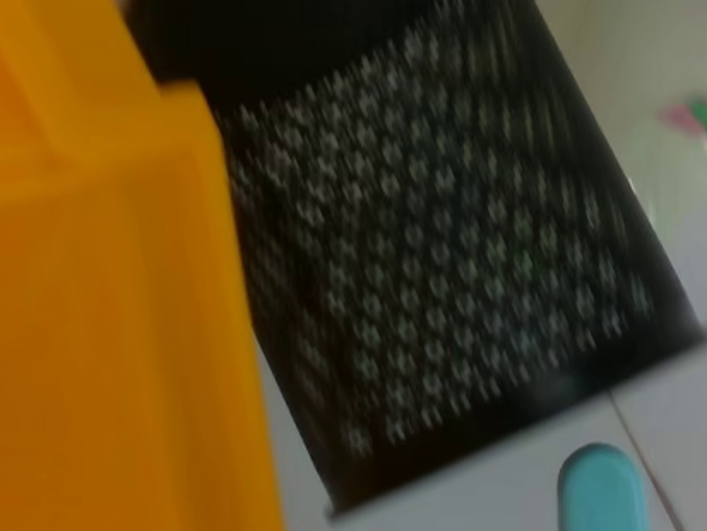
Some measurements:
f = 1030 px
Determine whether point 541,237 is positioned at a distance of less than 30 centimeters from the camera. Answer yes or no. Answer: yes
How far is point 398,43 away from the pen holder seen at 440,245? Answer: 3.6 centimeters
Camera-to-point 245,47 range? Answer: 18.9 centimeters
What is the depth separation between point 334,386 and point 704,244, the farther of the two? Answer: 36.9 centimeters
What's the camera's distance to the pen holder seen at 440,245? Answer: 17.4 centimeters
